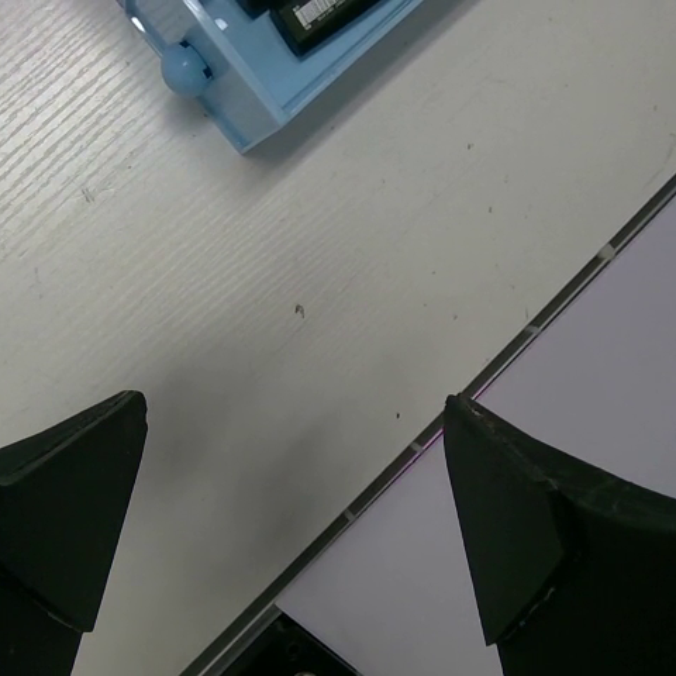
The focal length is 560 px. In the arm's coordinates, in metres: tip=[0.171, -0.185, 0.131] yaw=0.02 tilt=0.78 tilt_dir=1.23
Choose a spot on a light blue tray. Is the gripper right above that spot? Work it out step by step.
Light blue tray: pixel (224, 57)
Going straight down, the gripper lands at: (218, 338)
Offset right in the picture ≈ -0.007 m
Offset up in the picture ≈ 0.102 m
Picture right, in the arm's axes = (cos(yaw), sin(yaw)) = (cos(0.02), sin(0.02)) = (1.000, 0.020)
Picture up, in the arm's axes = (-sin(yaw), cos(yaw)) = (-0.020, 1.000)
Move = offset right × picture right + offset up × picture up = -0.007 × (1.000, 0.020) + 0.102 × (-0.020, 1.000) = (-0.009, 0.102) m
Goal = tip + move = (0.171, -0.185) + (-0.009, 0.102) = (0.162, -0.083) m
Length of the move = √((-0.009)² + 0.102²) = 0.102 m
Lined up (within 0.02 m)? 0.102 ≥ 0.02, so no
